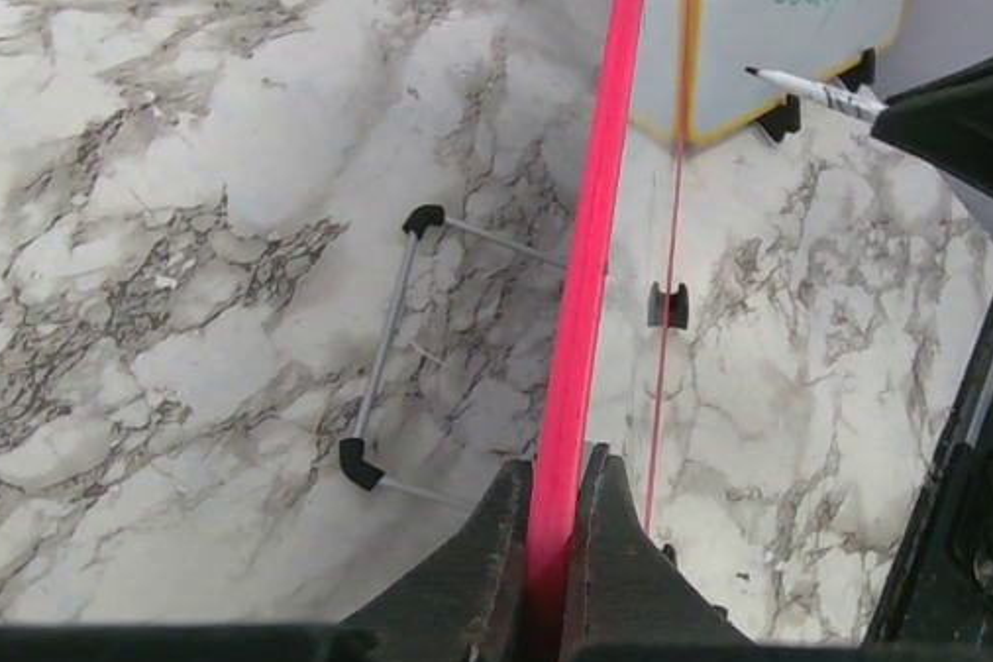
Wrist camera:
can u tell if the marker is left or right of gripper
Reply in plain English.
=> For alignment with the marker, the direction of travel is right.
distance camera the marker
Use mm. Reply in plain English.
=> Along the camera's viewing axis, the marker is 414 millimetres out.
